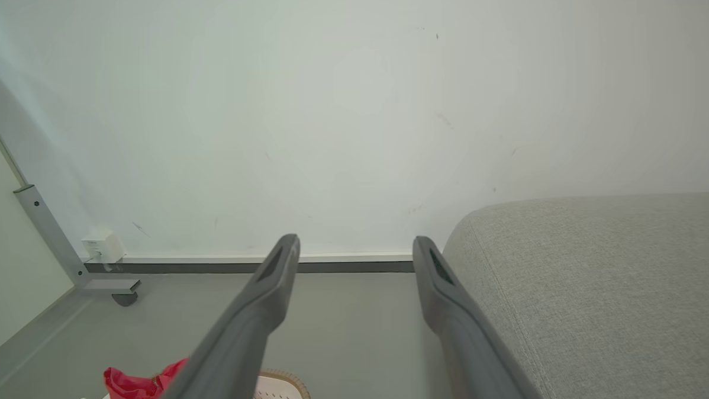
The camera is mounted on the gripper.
Prompt: i need the depth for the point at column 495, row 206
Report lengths in centimetres.
Response: 47.5 centimeters

Prompt: Could you figure out which of the point at column 389, row 344 and the point at column 258, row 190 is farther away?
Response: the point at column 258, row 190

Prompt: How far off is the point at column 632, row 385 from the point at column 495, row 206 in centimetres?
Response: 31.5 centimeters

